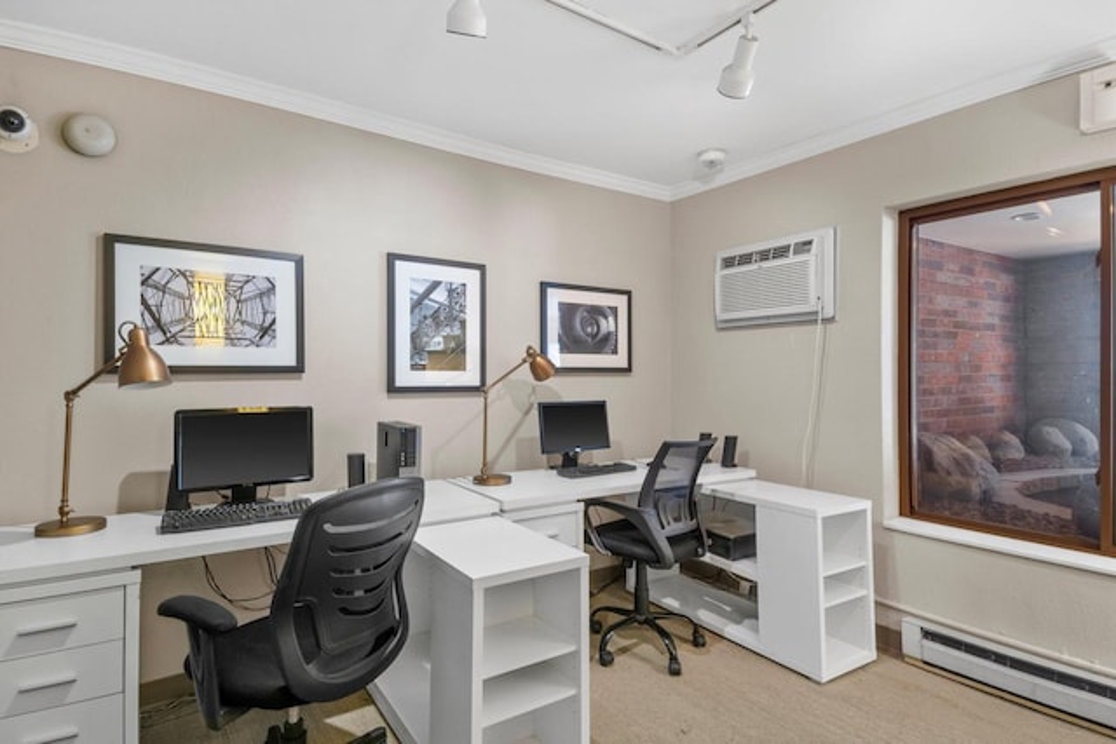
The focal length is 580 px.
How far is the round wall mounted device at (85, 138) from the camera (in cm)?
225.8
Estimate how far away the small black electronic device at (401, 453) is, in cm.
252.9
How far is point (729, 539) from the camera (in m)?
3.12
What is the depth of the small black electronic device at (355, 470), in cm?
252.7
